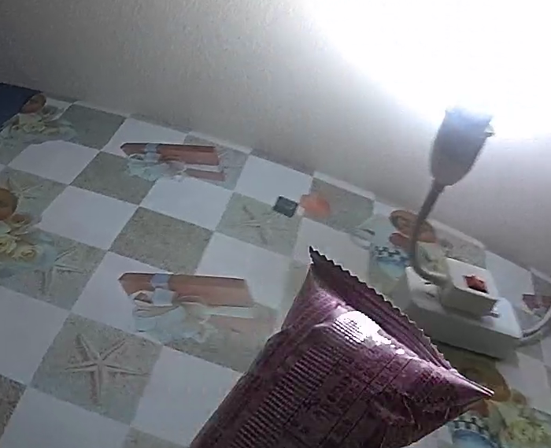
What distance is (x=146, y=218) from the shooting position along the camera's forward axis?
1.254 ft

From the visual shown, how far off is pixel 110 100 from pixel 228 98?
13.1cm

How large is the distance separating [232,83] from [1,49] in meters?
0.28

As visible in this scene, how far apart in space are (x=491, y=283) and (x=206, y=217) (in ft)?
0.80

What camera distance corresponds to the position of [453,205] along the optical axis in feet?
1.64

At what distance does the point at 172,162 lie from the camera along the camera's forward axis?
0.45 meters

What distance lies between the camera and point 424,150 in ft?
1.57

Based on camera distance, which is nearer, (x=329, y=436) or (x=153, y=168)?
(x=329, y=436)

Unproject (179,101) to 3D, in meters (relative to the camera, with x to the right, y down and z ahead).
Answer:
(-0.098, -0.132, 0.493)

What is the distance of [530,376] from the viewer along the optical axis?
383mm

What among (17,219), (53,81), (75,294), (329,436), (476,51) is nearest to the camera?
(329,436)

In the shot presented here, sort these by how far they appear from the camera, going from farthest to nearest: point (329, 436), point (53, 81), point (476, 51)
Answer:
1. point (53, 81)
2. point (476, 51)
3. point (329, 436)

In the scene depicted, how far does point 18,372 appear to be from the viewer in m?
0.25

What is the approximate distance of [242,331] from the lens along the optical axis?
322 mm

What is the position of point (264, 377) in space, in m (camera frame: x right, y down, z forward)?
(-0.002, 0.036, 0.110)

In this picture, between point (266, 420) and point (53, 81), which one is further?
point (53, 81)

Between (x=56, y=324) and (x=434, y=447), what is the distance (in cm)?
26.8

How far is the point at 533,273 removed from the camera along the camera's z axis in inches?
19.63

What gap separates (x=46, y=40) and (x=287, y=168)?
0.30 metres

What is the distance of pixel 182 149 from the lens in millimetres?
470

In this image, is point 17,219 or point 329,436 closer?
point 329,436

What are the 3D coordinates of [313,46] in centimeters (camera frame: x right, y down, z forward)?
(3.7, -17.3, 44.5)

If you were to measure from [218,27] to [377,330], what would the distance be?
1.333ft
